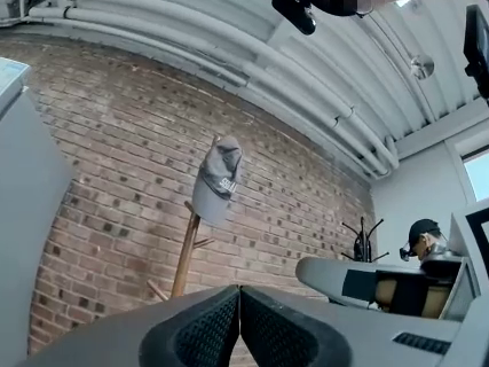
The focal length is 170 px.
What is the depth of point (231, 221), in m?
0.95
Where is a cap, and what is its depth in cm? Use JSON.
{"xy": [217, 180], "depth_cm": 44.8}
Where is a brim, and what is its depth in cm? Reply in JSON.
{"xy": [208, 204], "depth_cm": 44.9}
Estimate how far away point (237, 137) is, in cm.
114.2
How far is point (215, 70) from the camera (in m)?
1.06
